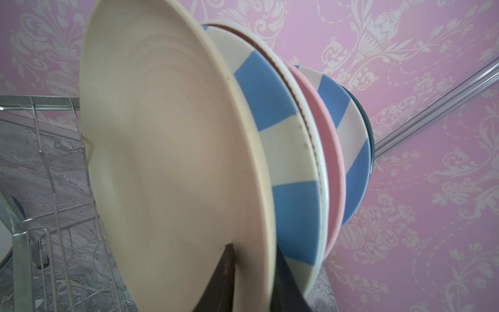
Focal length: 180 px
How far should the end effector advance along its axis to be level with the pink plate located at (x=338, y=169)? 2.7 cm
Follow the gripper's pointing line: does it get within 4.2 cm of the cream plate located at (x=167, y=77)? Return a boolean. false
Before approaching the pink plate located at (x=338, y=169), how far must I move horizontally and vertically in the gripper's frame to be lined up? 5.2 cm right and 3.3 cm up
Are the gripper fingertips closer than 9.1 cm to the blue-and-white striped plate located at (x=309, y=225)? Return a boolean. true
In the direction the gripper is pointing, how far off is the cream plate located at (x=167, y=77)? 4.2 cm
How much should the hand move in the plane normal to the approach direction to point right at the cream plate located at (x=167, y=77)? 4.7 cm left and 8.0 cm up
